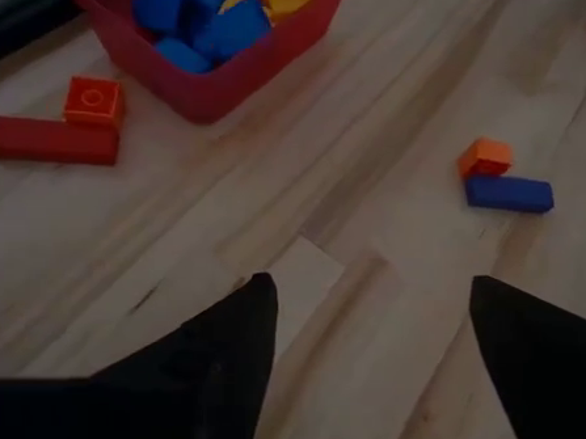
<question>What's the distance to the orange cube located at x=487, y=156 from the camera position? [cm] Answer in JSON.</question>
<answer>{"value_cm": 32.7}</answer>
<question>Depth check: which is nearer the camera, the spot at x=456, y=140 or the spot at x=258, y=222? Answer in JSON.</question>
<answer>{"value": "spot at x=258, y=222"}</answer>
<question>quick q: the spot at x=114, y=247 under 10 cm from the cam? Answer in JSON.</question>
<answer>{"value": false}</answer>
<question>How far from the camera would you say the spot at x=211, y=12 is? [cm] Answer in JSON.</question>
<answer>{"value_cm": 33.9}</answer>
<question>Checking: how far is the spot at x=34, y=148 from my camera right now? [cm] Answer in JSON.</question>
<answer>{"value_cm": 29.7}</answer>
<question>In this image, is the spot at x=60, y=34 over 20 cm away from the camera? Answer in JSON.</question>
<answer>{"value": true}</answer>
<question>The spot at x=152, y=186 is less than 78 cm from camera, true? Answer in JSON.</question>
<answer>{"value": true}</answer>
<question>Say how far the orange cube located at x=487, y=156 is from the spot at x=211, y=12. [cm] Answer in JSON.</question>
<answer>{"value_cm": 24.5}</answer>
